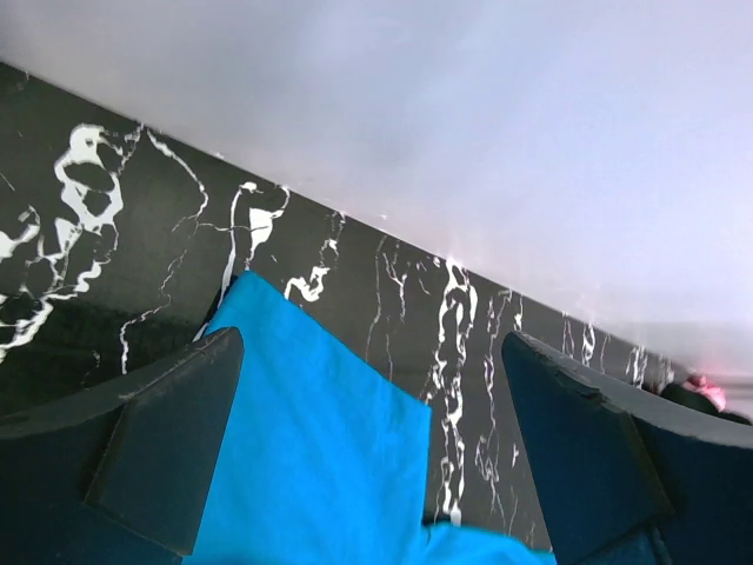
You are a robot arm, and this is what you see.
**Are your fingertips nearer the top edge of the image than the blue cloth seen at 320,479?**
Yes.

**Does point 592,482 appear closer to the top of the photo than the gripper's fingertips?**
No.

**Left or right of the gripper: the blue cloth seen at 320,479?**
Easy: left.

